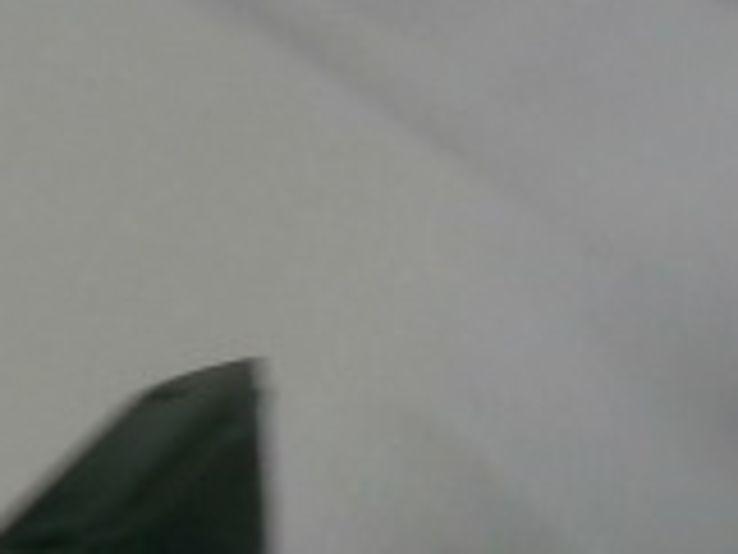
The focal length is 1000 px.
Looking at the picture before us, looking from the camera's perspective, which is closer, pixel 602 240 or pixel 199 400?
pixel 199 400

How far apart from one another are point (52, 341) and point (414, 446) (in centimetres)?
7.9

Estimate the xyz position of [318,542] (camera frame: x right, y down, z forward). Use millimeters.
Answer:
(-8, 42, 158)

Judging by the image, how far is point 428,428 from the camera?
0.543ft

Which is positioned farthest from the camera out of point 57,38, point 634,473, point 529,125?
point 57,38

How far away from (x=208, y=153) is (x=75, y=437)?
0.230ft

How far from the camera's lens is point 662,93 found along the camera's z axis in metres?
0.199

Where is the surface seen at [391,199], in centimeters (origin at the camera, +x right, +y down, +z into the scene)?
(0.5, -1.5, 20.1)

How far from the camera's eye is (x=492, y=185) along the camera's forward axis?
19.6 centimetres

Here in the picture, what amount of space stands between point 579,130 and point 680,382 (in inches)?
2.48

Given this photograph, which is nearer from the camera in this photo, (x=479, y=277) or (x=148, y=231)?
(x=479, y=277)

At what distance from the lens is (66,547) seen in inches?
2.62

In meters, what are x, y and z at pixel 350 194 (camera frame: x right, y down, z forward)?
(-0.003, -0.016, 0.205)

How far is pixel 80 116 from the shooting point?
0.245 meters

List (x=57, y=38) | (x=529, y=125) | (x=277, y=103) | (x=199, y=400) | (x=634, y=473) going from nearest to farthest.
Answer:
(x=199, y=400), (x=634, y=473), (x=529, y=125), (x=277, y=103), (x=57, y=38)

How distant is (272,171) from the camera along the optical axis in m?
0.216

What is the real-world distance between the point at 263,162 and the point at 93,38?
0.238ft

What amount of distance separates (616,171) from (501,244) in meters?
0.027

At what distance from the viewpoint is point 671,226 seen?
6.98 inches

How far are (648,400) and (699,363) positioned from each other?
11 mm

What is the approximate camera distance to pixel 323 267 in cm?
19.5

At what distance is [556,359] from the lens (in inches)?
6.56

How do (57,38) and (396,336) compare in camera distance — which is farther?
(57,38)
